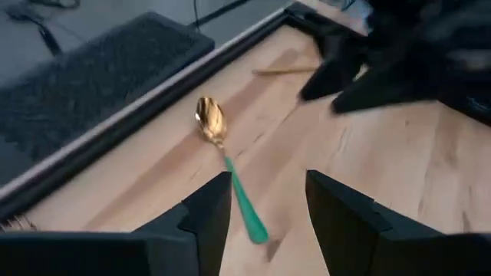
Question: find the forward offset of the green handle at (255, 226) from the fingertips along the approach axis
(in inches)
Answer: I'd say 5.3 inches.

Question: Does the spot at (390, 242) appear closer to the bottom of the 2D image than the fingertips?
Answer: Yes.

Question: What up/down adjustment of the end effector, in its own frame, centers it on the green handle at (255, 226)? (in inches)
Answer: The gripper should go 5.2 inches down.

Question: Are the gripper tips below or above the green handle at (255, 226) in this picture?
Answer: In the picture, the gripper tips are above the green handle at (255, 226).

